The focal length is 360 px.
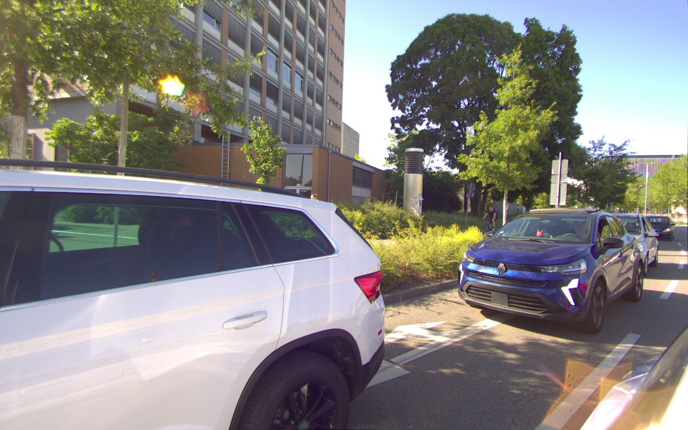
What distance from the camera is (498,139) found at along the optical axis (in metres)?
10.7

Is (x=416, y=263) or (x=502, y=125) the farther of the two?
(x=502, y=125)

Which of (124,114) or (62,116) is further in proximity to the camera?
(62,116)

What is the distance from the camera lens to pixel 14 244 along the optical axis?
1217 mm

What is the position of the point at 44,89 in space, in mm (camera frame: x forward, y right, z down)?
(3985, -3305, -1307)

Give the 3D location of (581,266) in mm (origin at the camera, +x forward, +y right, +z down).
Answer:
(4407, 3000, 656)

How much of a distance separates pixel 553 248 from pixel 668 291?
4402mm

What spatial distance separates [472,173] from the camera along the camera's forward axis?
459 inches

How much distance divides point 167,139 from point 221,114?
18988 mm

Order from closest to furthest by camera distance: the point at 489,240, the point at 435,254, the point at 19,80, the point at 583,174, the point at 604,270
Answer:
1. the point at 19,80
2. the point at 604,270
3. the point at 489,240
4. the point at 435,254
5. the point at 583,174

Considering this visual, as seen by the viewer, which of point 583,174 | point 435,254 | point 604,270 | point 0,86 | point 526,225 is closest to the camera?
point 0,86

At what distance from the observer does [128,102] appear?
4.38 m

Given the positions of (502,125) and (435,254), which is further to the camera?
(502,125)

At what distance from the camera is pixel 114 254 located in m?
2.65

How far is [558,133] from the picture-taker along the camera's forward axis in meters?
28.9

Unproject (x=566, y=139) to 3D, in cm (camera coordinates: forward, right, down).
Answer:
(2961, 1888, -569)

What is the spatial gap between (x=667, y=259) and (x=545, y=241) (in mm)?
11205

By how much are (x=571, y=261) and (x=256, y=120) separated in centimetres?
443

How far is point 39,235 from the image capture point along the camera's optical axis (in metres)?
1.31

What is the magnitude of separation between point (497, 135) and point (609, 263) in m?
7.35

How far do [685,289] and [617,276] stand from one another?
11.8ft

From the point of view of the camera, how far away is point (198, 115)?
4.38m

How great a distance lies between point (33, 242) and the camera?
1280mm
